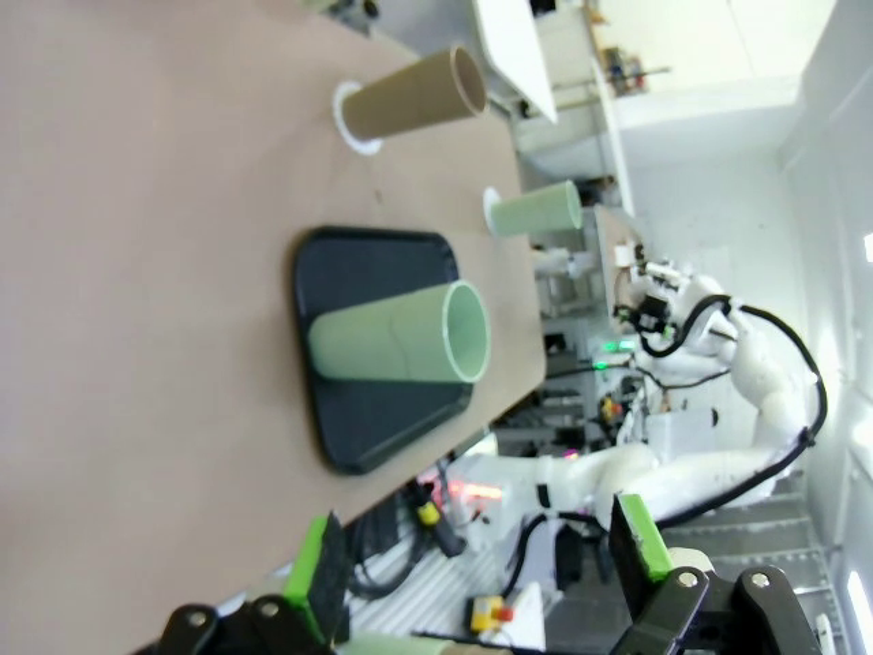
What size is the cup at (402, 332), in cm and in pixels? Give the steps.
Actual span ≈ 17.2 cm
Edge pixels: (308, 332), (489, 332)
Span in the image = 489 − 308 = 181 px
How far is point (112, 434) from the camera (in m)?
0.291
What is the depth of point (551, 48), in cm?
342.1
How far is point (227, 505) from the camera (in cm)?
37.0
